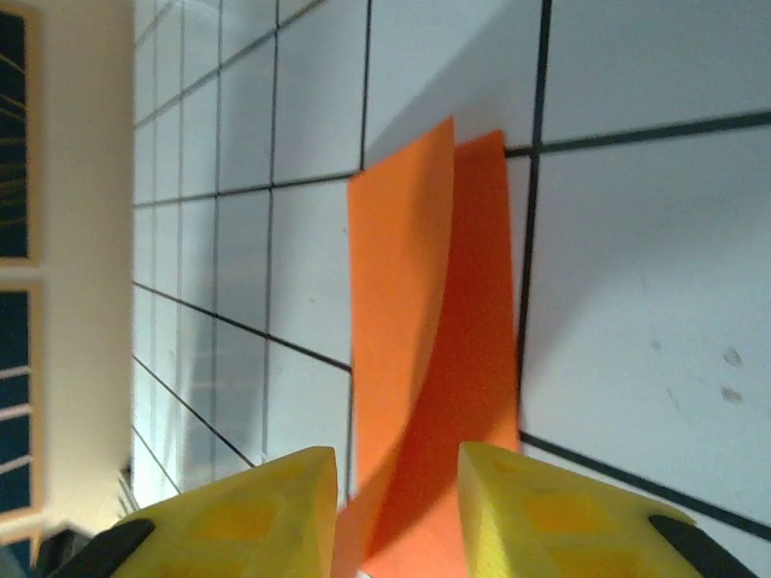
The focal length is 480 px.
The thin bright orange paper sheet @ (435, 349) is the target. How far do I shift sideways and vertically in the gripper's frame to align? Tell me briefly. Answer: It's 1.9 cm right and 3.7 cm down.
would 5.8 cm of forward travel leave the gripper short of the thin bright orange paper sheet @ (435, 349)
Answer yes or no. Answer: Yes.
